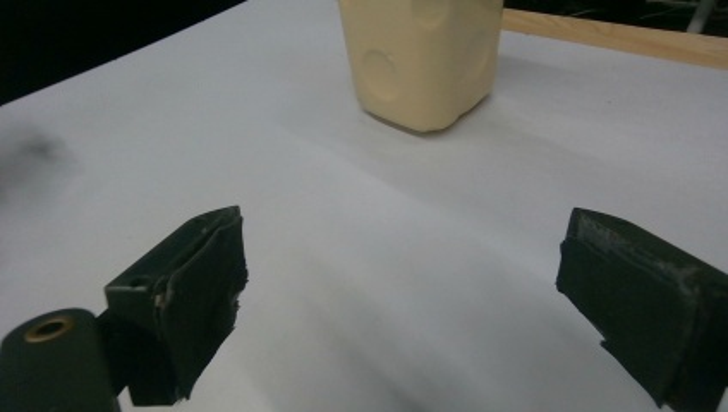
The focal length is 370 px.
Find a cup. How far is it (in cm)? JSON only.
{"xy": [421, 59], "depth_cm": 20.8}
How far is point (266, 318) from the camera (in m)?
0.177
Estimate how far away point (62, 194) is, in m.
0.273
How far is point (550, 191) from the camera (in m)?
0.204
